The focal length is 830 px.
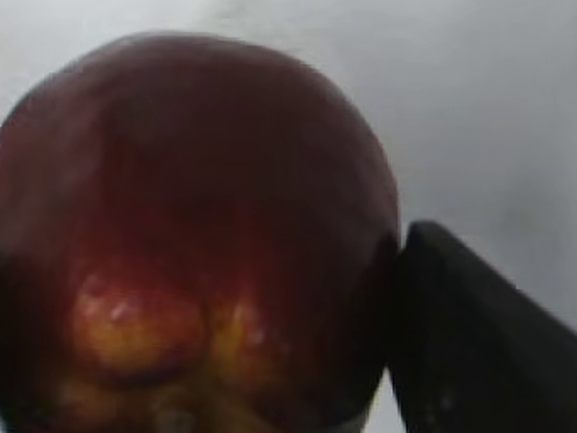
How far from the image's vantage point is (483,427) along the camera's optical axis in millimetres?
98

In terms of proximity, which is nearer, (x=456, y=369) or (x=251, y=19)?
(x=456, y=369)

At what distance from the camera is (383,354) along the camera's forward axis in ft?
0.376

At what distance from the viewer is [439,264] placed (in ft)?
0.358

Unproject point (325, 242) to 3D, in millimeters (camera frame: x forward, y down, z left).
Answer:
(106, 3, -5)

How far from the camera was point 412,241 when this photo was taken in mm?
117

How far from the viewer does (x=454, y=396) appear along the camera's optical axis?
105 mm

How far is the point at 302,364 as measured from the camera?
0.101 meters

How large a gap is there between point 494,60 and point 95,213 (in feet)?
0.524

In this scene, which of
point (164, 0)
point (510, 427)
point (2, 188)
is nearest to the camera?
point (510, 427)

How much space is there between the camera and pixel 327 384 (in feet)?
0.340

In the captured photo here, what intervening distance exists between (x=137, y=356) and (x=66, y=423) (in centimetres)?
1.3

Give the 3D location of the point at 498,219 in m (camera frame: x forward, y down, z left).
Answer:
(0.246, 0.000, -0.059)

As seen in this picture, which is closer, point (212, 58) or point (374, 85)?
point (212, 58)

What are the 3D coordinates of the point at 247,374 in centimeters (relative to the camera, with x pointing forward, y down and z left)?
(9.9, 1.8, 0.5)

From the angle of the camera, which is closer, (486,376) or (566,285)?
(486,376)

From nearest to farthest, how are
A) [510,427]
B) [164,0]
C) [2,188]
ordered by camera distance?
1. [510,427]
2. [2,188]
3. [164,0]

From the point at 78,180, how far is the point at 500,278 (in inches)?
2.11

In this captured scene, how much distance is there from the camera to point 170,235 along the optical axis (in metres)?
0.098

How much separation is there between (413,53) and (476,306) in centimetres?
14.3

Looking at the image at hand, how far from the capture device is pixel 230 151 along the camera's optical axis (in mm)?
106

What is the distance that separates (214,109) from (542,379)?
0.167 feet

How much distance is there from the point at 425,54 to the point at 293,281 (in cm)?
14.5
